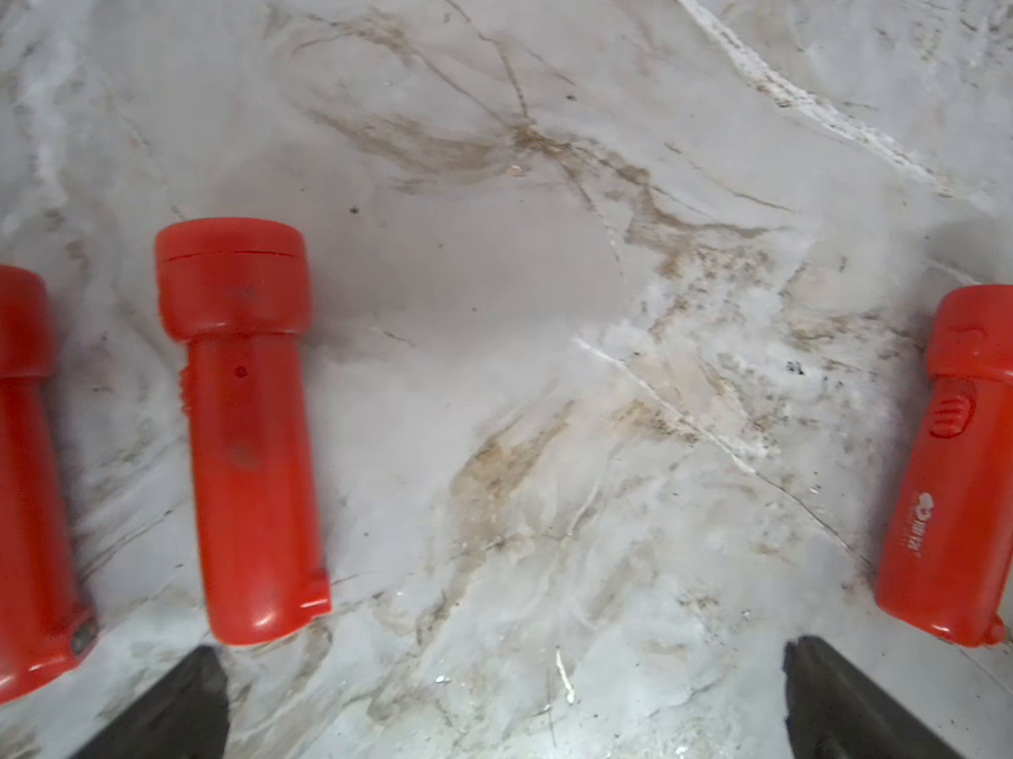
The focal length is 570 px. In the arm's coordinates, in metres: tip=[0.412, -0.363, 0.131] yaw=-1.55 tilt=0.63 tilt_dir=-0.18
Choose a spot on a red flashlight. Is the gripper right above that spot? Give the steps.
Red flashlight: at (235, 274)
Going straight down, the gripper lands at: (460, 547)
Gap right in the picture ≈ -0.070 m
Gap up in the picture ≈ 0.082 m
Picture right, in the arm's axes = (cos(yaw), sin(yaw)) = (cos(-1.55), sin(-1.55)) = (0.021, -1.000)
Picture up, in the arm's axes = (-sin(yaw), cos(yaw)) = (1.000, 0.021)
Move = gap right × picture right + gap up × picture up = -0.070 × (0.021, -1.000) + 0.082 × (1.000, 0.021) = (0.081, 0.072) m
Goal = tip + move = (0.412, -0.363) + (0.081, 0.072) = (0.493, -0.291) m
Distance to move = √(0.081² + 0.072²) = 0.108 m
Lined up (within 0.02 m)? 0.108 ≥ 0.02, so no
